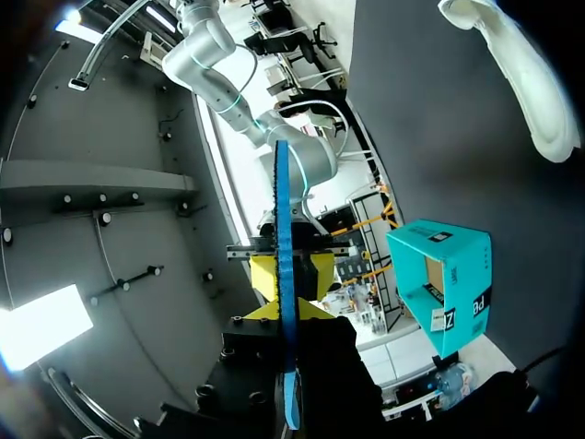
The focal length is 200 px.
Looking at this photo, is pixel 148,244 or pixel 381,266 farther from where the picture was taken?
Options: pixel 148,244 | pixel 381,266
pixel 381,266
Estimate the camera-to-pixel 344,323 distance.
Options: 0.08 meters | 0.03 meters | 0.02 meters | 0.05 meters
0.08 meters
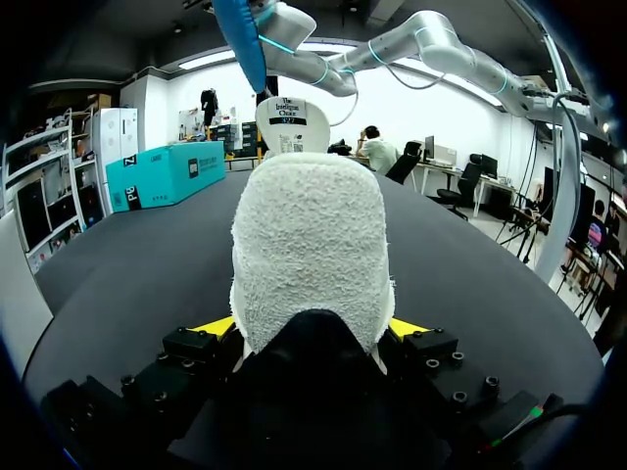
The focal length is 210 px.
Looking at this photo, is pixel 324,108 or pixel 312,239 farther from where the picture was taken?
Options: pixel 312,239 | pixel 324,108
pixel 324,108
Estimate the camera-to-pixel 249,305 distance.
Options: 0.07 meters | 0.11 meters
0.07 meters
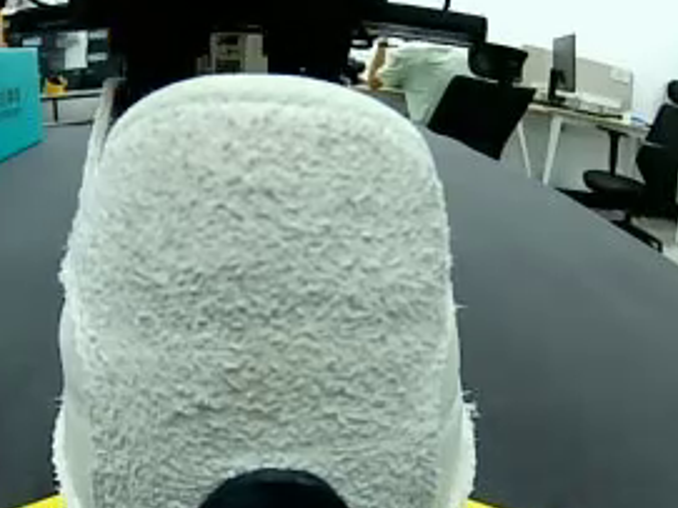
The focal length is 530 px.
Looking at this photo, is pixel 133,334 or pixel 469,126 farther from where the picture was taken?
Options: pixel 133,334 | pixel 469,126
pixel 469,126
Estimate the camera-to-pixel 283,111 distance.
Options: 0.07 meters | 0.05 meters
0.07 meters
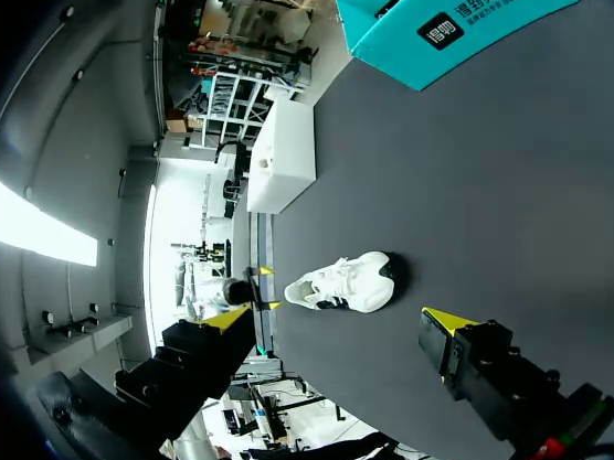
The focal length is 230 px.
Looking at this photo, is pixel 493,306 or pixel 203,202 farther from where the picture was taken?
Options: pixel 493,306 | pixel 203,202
pixel 203,202
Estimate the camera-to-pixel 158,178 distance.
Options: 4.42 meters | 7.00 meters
4.42 meters
